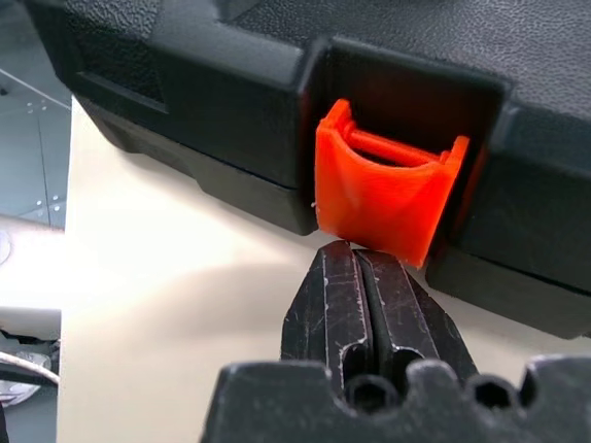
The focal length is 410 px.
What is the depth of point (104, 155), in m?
0.149
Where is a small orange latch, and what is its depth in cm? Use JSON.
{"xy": [386, 192], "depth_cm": 7.3}
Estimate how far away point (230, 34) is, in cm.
7.5
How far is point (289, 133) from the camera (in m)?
0.078
